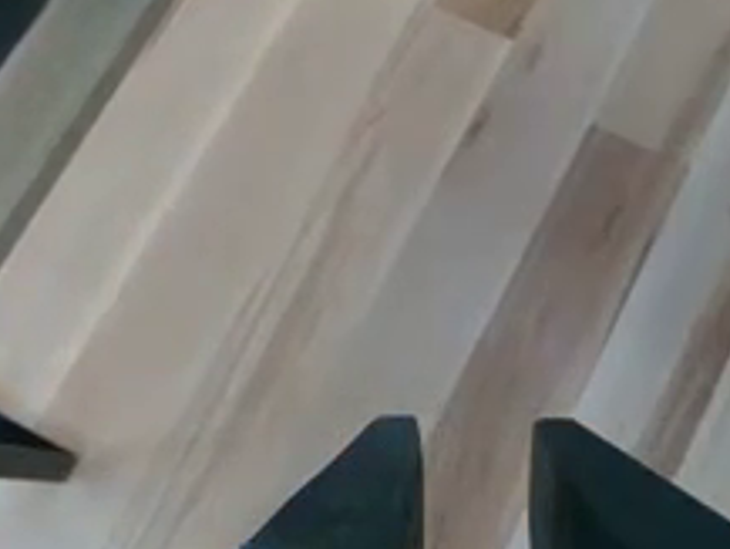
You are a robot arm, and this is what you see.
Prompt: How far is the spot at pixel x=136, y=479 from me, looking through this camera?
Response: About 0.410m

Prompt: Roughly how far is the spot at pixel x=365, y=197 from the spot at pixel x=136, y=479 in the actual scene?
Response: About 0.142m

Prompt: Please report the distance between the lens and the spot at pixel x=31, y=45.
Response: About 0.299m

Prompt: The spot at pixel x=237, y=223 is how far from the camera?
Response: About 0.440m

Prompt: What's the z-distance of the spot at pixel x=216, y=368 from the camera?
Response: About 0.422m

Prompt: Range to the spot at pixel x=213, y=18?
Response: About 0.470m

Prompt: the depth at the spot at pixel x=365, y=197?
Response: About 0.442m

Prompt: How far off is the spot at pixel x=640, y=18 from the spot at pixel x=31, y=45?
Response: About 0.269m

